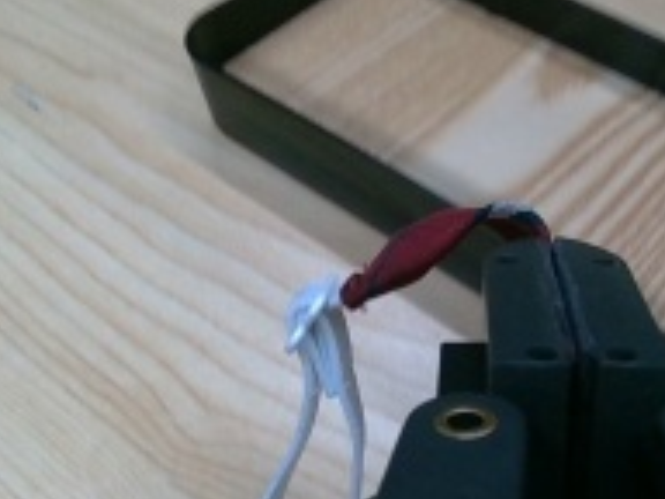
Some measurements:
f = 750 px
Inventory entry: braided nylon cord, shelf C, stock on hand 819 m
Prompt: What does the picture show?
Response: A black gripper holds a dark red strip with a white cord tied to it, above a pale wooden surface with a dark-rimmed tray behind.

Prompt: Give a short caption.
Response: Gripper pinching a dark red strip

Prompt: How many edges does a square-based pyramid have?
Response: A square-based pyramid has eight edges.

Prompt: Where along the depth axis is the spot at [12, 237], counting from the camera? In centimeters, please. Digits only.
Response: 23.6

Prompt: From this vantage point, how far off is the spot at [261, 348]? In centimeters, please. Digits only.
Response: 20.3

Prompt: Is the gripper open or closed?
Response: The gripper is closed.

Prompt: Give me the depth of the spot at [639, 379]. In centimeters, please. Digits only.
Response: 7.5

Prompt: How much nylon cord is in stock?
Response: There are 819 m of nylon cord in stock.

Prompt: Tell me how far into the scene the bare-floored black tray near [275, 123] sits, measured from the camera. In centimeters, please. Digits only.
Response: 22.2

